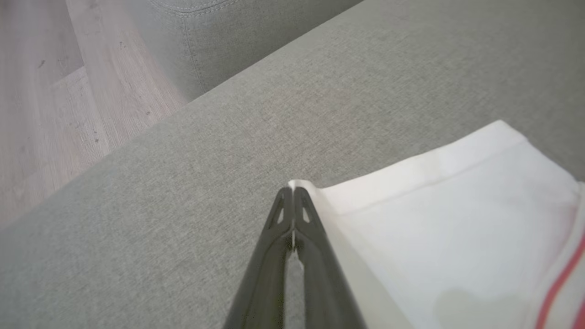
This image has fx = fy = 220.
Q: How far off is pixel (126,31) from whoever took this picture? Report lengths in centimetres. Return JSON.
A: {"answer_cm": 76}
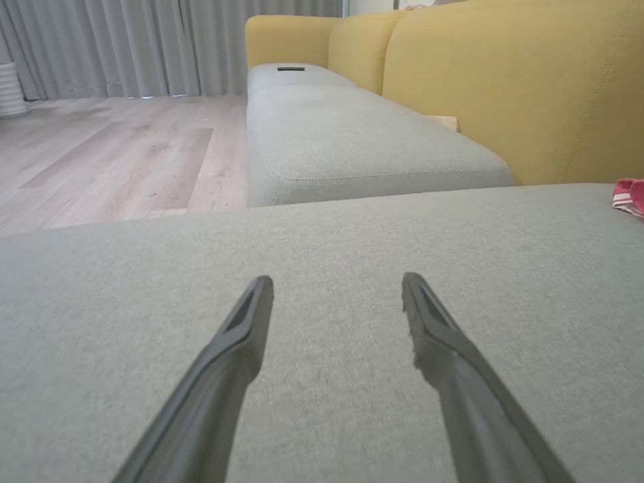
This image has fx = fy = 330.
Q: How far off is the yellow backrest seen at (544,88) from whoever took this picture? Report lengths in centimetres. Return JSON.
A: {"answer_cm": 67}
